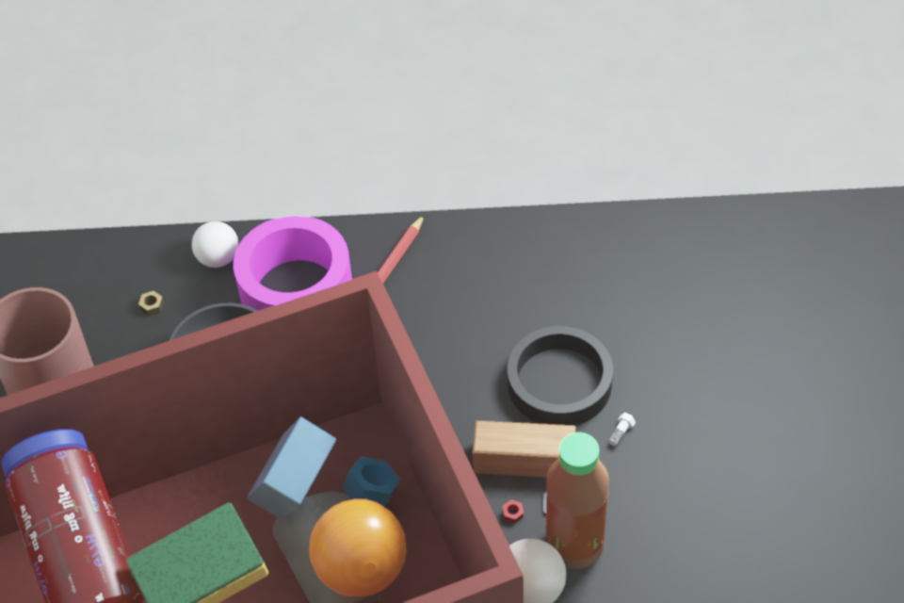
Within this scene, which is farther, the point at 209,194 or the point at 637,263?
the point at 209,194

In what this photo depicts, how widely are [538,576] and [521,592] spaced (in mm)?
112

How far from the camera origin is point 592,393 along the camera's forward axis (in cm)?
149.0

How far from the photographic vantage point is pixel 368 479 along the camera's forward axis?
4.703 feet

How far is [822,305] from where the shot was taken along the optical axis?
156.7 centimetres

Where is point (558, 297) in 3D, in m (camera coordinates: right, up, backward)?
(0.099, 0.004, -1.584)

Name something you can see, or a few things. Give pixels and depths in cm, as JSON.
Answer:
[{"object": "bolt", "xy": [621, 428], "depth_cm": 148.4}, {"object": "ball", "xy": [540, 570], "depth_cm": 135.5}]

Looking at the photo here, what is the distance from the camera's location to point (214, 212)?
8.725 feet

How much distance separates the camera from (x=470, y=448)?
1.488m

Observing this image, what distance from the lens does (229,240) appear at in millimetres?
1594

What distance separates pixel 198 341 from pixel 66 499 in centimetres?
16.3

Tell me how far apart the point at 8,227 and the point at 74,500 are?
4.763 ft

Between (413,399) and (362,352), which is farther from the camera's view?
(362,352)

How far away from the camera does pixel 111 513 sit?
1307mm

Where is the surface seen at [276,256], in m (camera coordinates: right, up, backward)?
(-0.165, 0.042, -1.609)

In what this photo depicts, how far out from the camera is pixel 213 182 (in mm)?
2697

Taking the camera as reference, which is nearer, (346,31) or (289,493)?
(289,493)

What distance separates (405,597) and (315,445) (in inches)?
6.11
